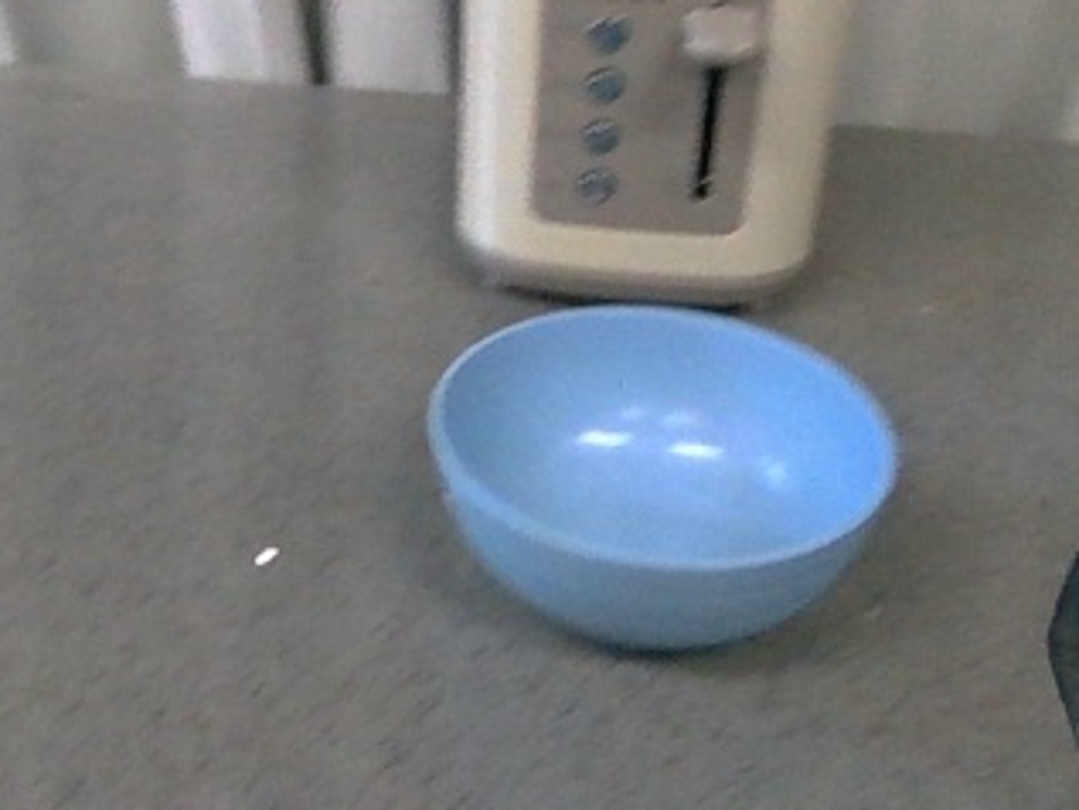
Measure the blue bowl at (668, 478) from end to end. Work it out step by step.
Real size: about 12.8 cm
Endpoints: (444, 478), (893, 478)
Apparent size = 893 - 444 = 449 px
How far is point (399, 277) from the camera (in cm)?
62.9
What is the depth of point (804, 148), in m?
0.54
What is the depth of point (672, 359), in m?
0.47
